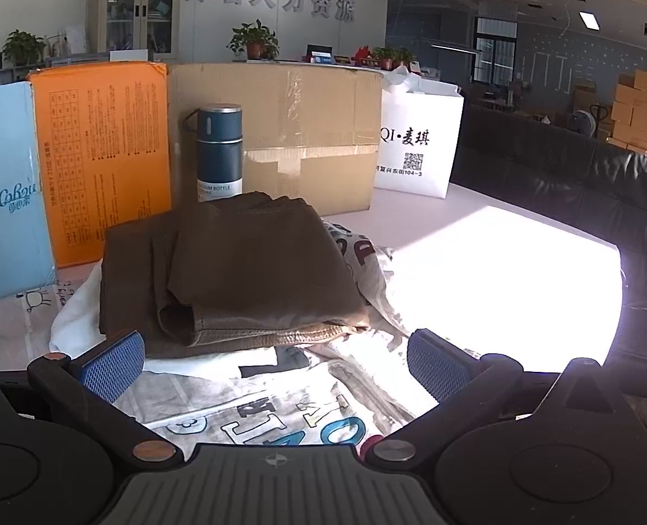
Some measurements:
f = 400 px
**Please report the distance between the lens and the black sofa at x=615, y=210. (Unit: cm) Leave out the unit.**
136.3

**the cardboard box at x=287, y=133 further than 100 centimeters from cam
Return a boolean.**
false

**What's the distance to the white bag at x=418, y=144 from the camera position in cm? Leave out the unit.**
87.7

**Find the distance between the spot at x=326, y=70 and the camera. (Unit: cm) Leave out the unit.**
65.4

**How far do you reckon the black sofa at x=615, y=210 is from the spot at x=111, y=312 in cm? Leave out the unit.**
175.8

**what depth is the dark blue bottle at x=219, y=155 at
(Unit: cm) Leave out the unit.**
53.3

